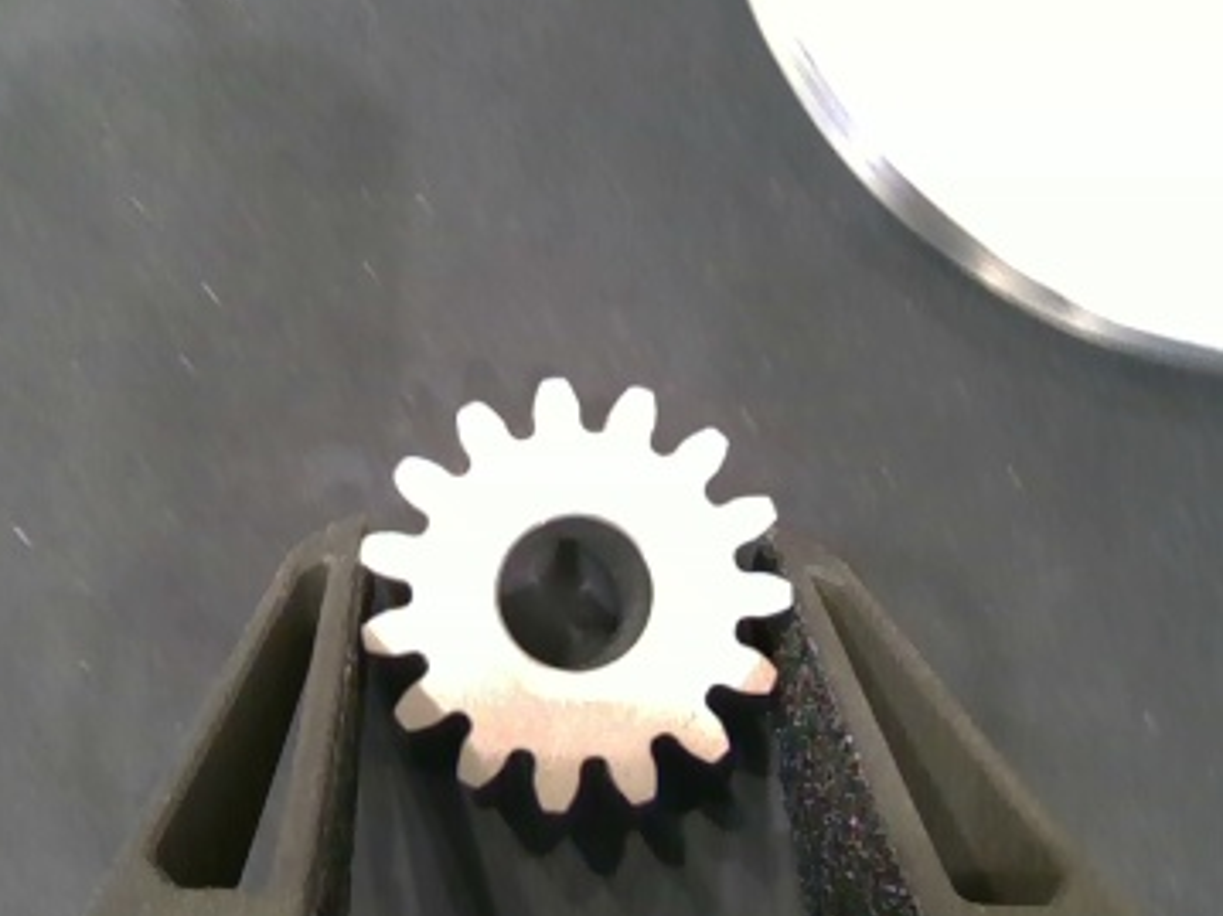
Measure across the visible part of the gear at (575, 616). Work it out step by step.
Real span ≈ 3.9 cm
Endpoints: (575, 400), (575, 791)
Apparent span = 791 − 400 = 391 px
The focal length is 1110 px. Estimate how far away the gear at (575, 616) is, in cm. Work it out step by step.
Depth = focal length × real span ÷ apparent span = 1110 × 3.9 ÷ 391 = 11.1 cm
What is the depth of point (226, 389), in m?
0.132
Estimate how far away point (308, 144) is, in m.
0.134
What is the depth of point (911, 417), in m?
0.136
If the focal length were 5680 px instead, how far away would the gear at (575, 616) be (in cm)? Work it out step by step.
Depth = focal length × real span ÷ apparent span = 5680 × 3.9 ÷ 391 = 56.7 cm
